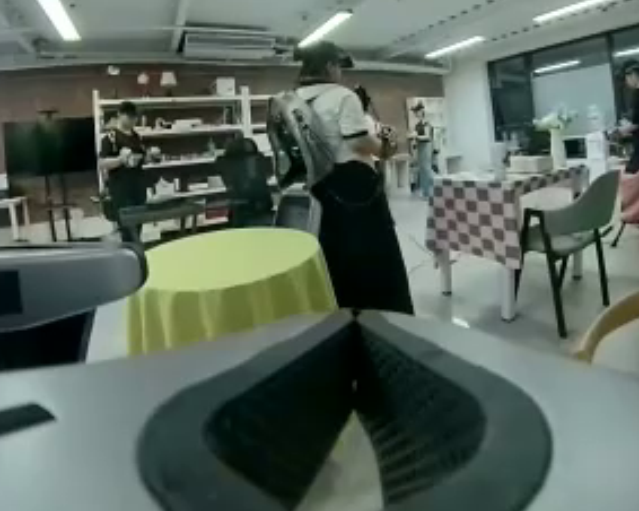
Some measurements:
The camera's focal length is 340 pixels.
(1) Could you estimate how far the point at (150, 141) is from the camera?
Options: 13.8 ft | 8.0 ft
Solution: 13.8 ft
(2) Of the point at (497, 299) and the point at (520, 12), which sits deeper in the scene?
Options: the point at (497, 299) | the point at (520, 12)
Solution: the point at (520, 12)
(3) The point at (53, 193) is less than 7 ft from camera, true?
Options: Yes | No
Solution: No
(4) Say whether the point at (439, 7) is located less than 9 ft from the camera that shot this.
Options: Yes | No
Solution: No
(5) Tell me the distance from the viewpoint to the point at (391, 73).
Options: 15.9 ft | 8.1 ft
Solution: 15.9 ft
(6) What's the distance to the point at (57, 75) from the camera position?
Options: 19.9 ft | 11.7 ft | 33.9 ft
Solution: 11.7 ft
